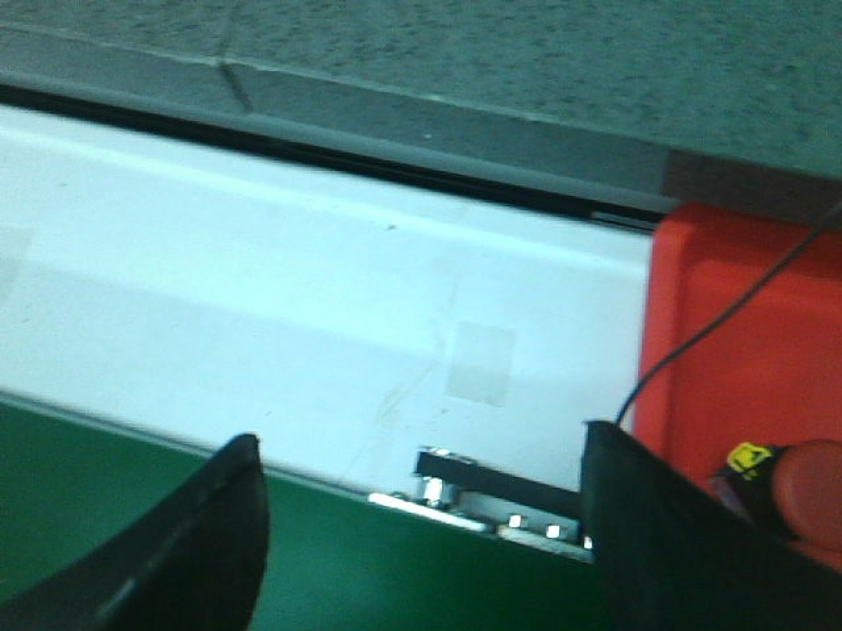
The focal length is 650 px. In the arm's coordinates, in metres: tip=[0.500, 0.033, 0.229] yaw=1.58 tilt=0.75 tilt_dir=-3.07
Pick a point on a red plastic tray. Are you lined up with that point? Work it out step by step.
Red plastic tray: at (761, 381)
Spot straight below the gripper: (455, 525)
Error right in the picture ≈ 0.146 m
Error up in the picture ≈ 0.066 m
Picture right, in the arm's axes = (cos(yaw), sin(yaw)) = (cos(1.58), sin(1.58)) = (-0.009, 1.000)
Picture up, in the arm's axes = (-sin(yaw), cos(yaw)) = (-1.000, -0.009)
Move = error right × picture right + error up × picture up = 0.146 × (-0.009, 1.000) + 0.066 × (-1.000, -0.009) = (-0.067, 0.145) m
Target = tip + move = (0.500, 0.033) + (-0.067, 0.145) = (0.433, 0.178) m
Distance to move = √((-0.067)² + 0.145²) = 0.160 m
Lined up (within 0.02 m)? 0.160 ≥ 0.02, so no
